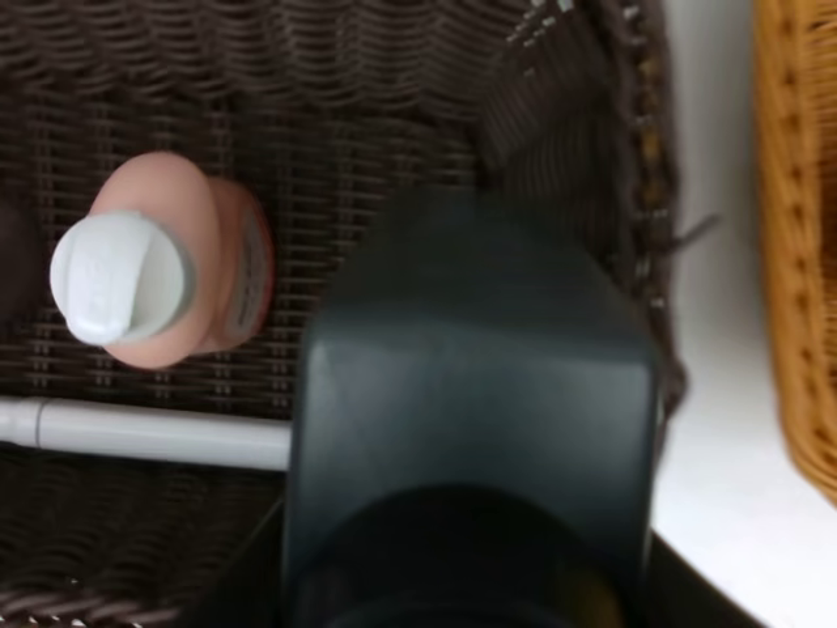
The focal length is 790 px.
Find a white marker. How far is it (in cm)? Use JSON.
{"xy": [145, 436], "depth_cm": 26.0}
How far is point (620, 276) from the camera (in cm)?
19.8
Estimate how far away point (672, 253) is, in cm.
19.6
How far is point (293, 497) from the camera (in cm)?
8.6
